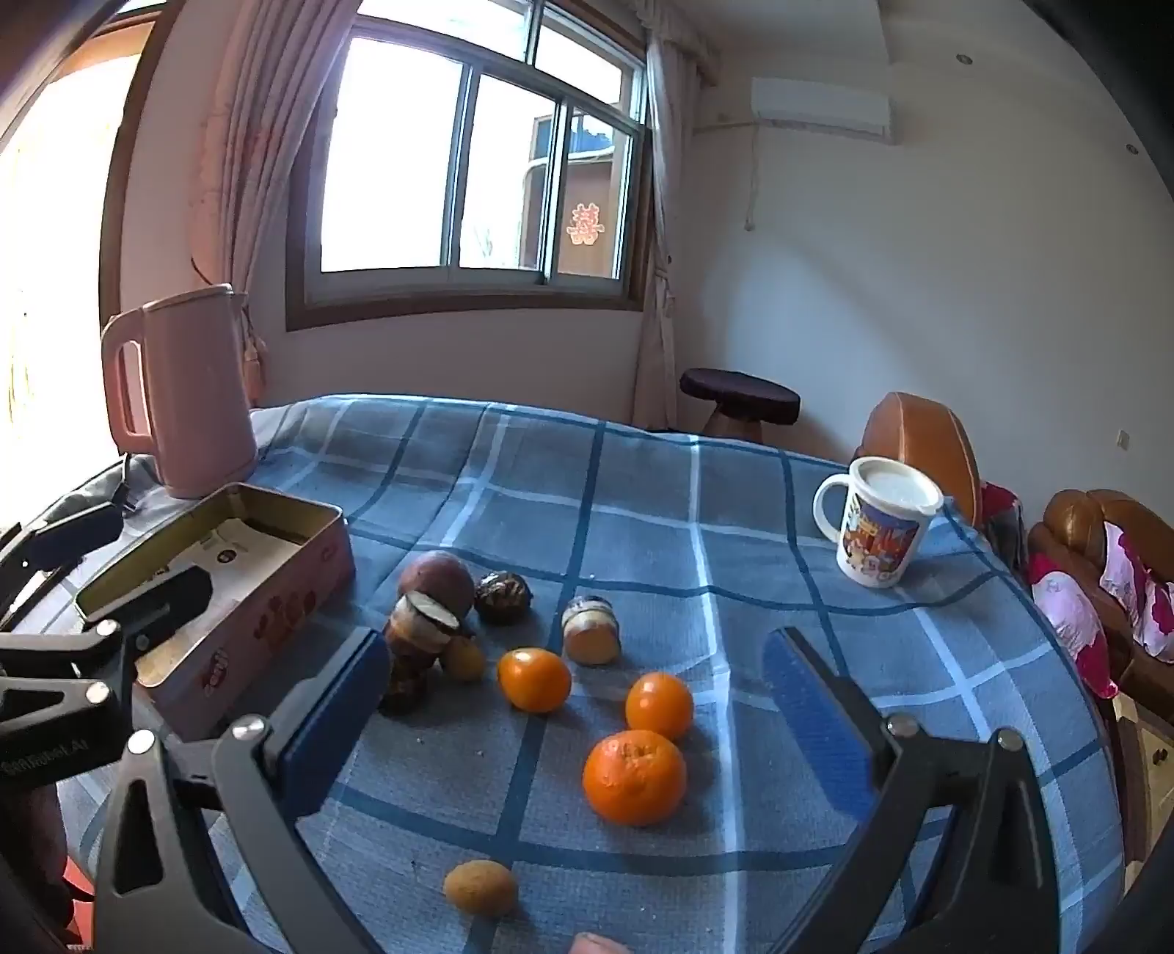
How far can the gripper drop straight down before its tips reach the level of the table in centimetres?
11.5 centimetres
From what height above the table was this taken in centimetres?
20.7 centimetres
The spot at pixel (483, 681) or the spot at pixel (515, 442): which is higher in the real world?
The spot at pixel (515, 442)
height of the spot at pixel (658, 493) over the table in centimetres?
1.6 centimetres
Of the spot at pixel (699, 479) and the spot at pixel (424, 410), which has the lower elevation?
The spot at pixel (699, 479)
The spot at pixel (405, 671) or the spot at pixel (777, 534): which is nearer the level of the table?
The spot at pixel (777, 534)
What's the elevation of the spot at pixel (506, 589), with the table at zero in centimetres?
2.2 centimetres
